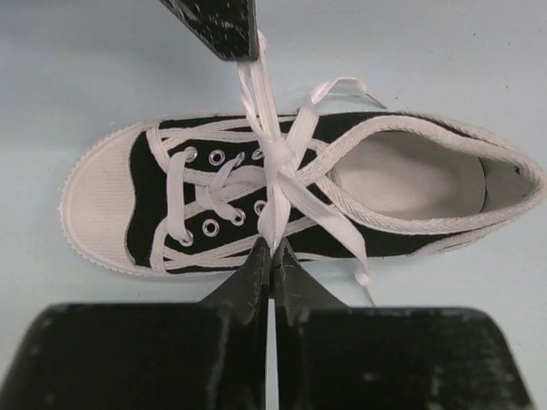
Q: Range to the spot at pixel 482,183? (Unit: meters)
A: about 0.172 meters
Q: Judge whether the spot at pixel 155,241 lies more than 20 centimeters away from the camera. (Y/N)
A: N
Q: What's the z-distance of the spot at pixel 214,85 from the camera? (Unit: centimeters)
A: about 22.0 centimeters
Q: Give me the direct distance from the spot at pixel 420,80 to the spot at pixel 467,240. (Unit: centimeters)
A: about 12.2 centimeters
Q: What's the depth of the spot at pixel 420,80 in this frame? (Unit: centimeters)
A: about 21.6 centimeters
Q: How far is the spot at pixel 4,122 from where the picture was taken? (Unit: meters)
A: about 0.224 meters
